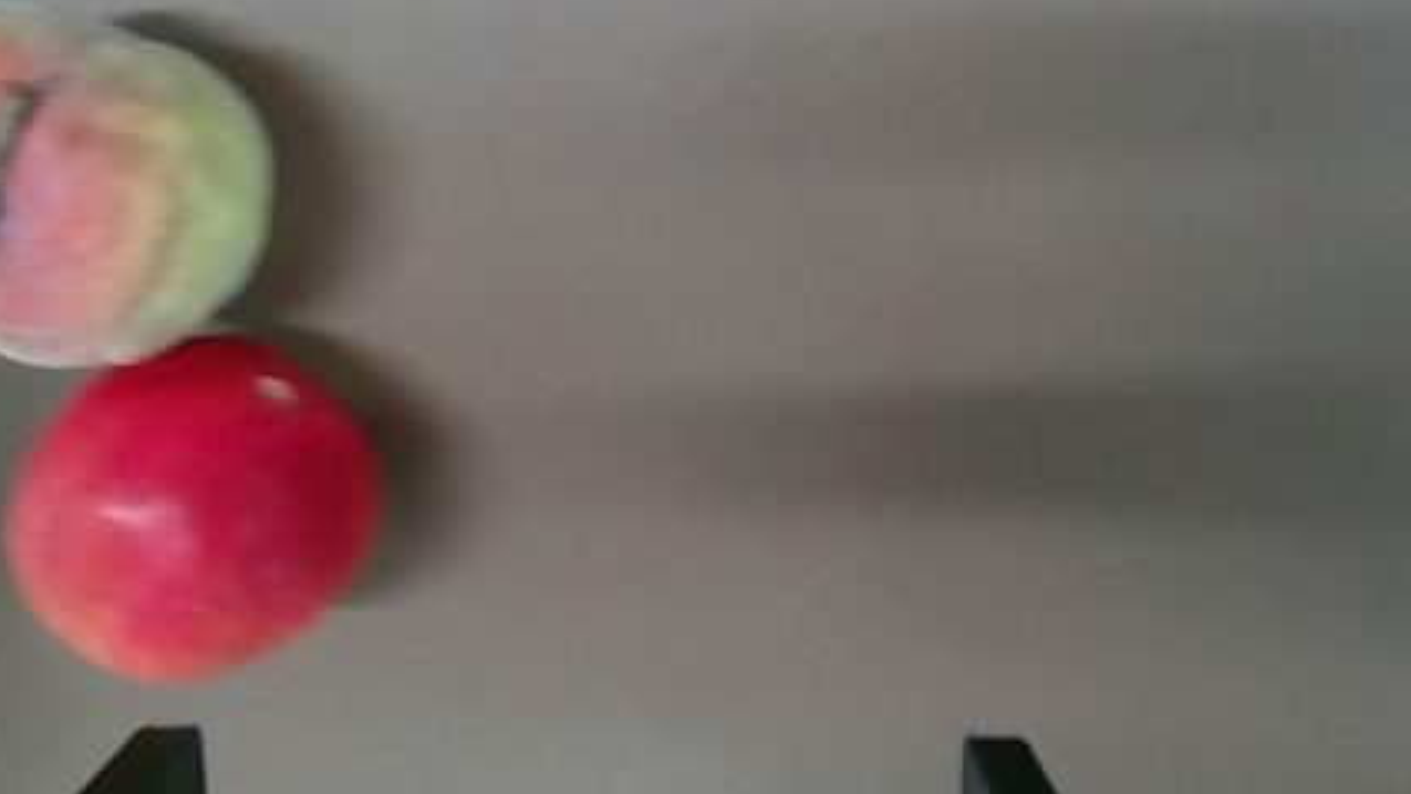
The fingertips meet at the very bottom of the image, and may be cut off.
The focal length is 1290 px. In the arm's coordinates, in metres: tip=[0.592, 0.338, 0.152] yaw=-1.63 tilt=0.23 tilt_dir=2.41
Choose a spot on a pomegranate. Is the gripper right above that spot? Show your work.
Pomegranate: at (194, 509)
Going straight down, the gripper lands at: (718, 362)
Gap right in the image ≈ -0.105 m
Gap up in the image ≈ -0.015 m
Image right, in the arm's axes = (cos(yaw), sin(yaw)) = (cos(-1.63), sin(-1.63)) = (-0.059, -0.998)
Image up, in the arm's axes = (-sin(yaw), cos(yaw)) = (0.998, -0.059)
Move = gap right × image right + gap up × image up = -0.105 × (-0.059, -0.998) + (-0.015) × (0.998, -0.059) = (-0.009, 0.106) m
Target = tip + move = (0.592, 0.338) + (-0.009, 0.106) = (0.583, 0.444) m
Length of the move = √((-0.009)² + 0.106²) = 0.106 m
Lined up (within 0.02 m)? 0.106 ≥ 0.02, so no
